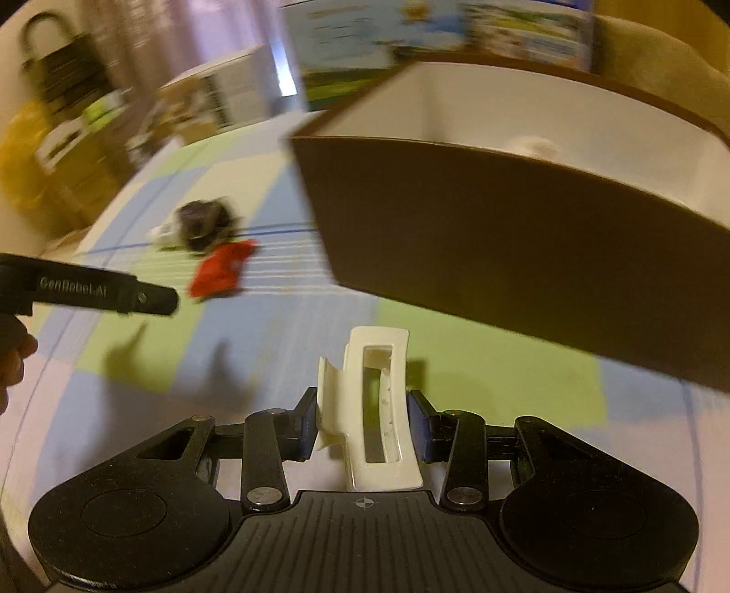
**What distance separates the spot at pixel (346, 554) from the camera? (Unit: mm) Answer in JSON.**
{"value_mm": 44}

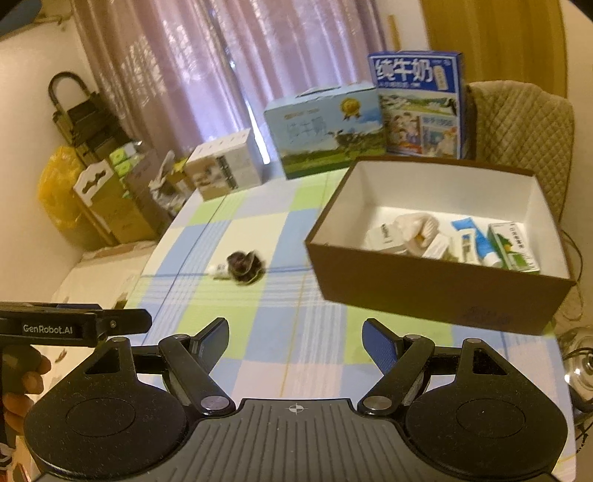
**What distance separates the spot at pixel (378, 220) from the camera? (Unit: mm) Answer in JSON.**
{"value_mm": 518}

